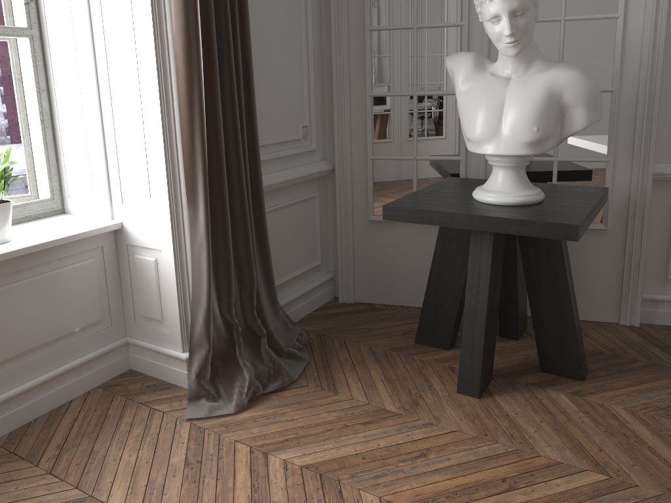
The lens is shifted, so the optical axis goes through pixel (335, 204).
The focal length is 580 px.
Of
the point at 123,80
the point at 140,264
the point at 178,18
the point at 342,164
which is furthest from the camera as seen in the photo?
the point at 342,164

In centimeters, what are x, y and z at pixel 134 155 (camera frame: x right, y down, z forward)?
(-81, -20, 234)

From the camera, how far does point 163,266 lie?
2384mm

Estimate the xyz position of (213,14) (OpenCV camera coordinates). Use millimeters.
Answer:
(-463, -722, 2195)

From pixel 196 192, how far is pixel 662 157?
2.19m

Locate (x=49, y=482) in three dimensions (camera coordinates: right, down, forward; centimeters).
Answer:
(-93, 91, 189)

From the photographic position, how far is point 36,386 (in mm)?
2236

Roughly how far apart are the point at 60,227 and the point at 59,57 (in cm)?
72

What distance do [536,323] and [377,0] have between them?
68.5 inches

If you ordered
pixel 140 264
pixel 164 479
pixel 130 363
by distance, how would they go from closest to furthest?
1. pixel 164 479
2. pixel 140 264
3. pixel 130 363

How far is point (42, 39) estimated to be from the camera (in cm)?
249

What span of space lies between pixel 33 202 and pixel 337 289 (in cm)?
168

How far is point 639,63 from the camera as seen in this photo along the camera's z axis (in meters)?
2.68

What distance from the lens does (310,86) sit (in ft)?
10.0

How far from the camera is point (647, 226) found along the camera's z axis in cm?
279

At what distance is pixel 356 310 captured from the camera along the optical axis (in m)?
3.22

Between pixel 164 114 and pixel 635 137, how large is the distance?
213cm

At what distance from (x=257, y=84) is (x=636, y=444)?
6.86 ft

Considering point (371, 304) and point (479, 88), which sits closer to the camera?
point (479, 88)

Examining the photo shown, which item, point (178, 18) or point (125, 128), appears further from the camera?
point (125, 128)

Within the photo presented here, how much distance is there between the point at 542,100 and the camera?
7.21 feet

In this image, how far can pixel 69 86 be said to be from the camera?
2452 millimetres

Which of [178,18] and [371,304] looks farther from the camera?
[371,304]
